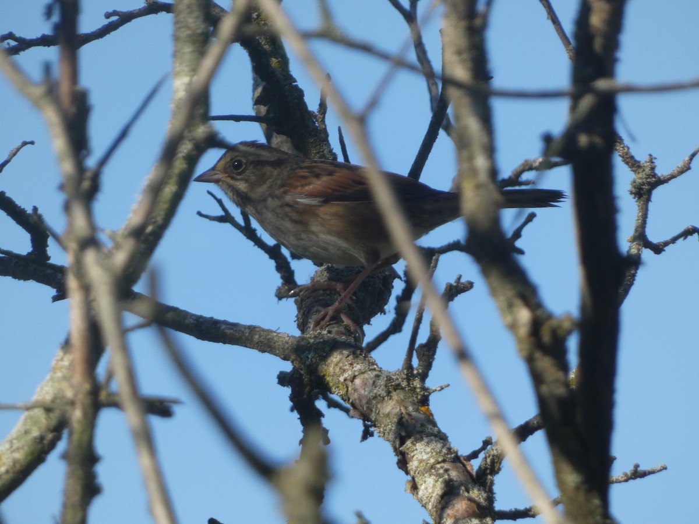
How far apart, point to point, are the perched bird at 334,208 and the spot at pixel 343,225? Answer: 12 mm.
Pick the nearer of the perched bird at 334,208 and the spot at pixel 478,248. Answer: The spot at pixel 478,248.
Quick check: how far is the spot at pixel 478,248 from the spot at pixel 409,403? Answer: 90 mm.
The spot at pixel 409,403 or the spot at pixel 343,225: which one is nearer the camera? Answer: The spot at pixel 409,403.
